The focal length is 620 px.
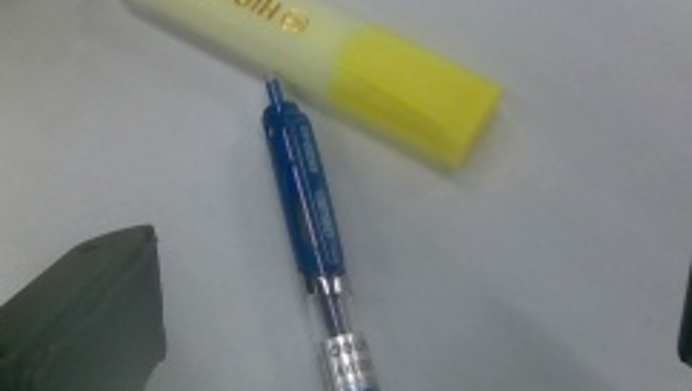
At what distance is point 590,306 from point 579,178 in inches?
1.31

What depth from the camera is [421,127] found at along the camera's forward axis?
15.5cm

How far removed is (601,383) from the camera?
137 millimetres

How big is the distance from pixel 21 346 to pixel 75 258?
24 mm

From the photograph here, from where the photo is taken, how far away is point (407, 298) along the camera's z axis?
0.490 feet

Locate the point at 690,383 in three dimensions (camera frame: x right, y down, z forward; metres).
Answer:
(0.077, 0.042, 0.135)

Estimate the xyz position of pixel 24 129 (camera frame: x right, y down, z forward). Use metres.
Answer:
(-0.092, -0.019, 0.180)

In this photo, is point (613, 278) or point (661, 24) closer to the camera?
point (613, 278)

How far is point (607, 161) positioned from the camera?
0.158 metres

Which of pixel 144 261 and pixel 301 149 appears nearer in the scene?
pixel 144 261

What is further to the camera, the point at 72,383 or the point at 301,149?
the point at 301,149

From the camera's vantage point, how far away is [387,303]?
0.491ft

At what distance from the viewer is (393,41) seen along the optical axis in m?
0.161

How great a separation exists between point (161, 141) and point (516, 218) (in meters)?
0.098

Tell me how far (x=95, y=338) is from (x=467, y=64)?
13.0 cm

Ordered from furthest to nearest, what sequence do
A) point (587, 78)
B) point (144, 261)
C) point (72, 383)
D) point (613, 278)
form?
point (587, 78) > point (613, 278) > point (144, 261) > point (72, 383)

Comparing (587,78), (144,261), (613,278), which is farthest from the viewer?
(587,78)

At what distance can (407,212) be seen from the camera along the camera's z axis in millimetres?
158

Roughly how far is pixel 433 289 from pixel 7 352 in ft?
0.339

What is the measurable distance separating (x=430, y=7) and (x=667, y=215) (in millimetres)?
87

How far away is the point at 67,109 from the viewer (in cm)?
18.1

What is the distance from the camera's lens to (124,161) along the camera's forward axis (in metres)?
0.172

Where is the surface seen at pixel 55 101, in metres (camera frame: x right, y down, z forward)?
(-0.084, -0.027, 0.183)
